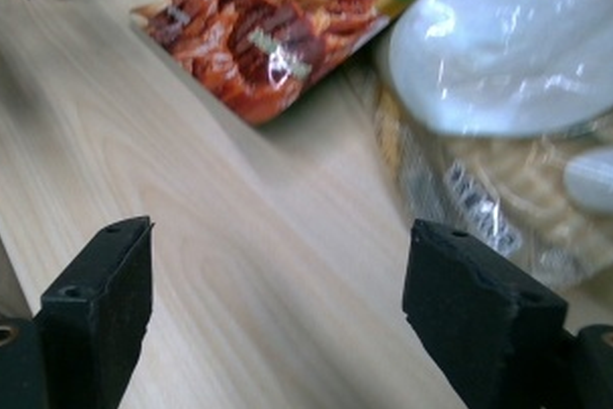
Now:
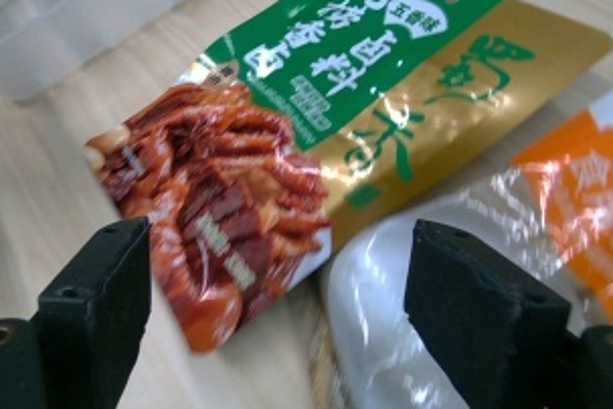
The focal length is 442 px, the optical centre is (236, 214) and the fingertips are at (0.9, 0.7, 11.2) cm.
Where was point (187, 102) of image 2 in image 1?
out of view
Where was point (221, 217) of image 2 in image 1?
[273, 28]
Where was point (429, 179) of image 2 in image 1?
out of view
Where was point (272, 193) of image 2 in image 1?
[321, 3]
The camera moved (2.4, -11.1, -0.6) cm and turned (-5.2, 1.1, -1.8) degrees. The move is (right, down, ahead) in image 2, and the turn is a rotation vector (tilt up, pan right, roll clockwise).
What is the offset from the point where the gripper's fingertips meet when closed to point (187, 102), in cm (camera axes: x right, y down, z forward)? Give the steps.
Match in image 1: out of view, so can't triangulate
Depth by eye ≈ 25.4 cm
Right of the camera = (x - centre x) · depth / focal length = (187 - 236) · 25.4 / 442 = -2.8 cm
Down from the camera = (y - centre y) · depth / focal length = (102 - 214) · 25.4 / 442 = -6.4 cm
From the fingertips = (right, down, depth) - fingertips = (-2.8, -6.4, 25.4) - (0.9, 0.7, 11.2) = (-3.7, -7.1, 14.2) cm
If I closed now, would that point be between the fingertips? no
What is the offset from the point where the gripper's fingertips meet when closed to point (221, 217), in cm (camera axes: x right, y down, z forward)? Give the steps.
Match in image 1: (273, 28)
Lens distortion: small
With the camera's turn undone = (273, 28) rotated by (5.2, -1.1, 1.8) degrees = (273, -20)
Disparity in y = -20 - 217 = -237 px
Pixels from centre = -20 - 214 = -234 px
Depth = (focal length · move down - pixels from centre · move ahead) / disparity = (442 · (-11.1) - (-234) · (-0.6)) / (-237) = (-4906.2 - 140.4) / (-237) = -5046.6 / (-237) = 21.3 cm
Right of the camera = (x - centre x) · depth / focal length = (221 - 236) · 21.3 / 442 = -0.7 cm
Down from the camera = (y - centre y) · depth / focal length = (217 - 214) · 21.3 / 442 = 0.1 cm
From the fingertips = (right, down, depth) - fingertips = (-0.7, 0.1, 21.3) - (0.9, 0.7, 11.2) = (-1.6, -0.6, 10.1) cm
If I closed now, would that point be between the fingertips? no
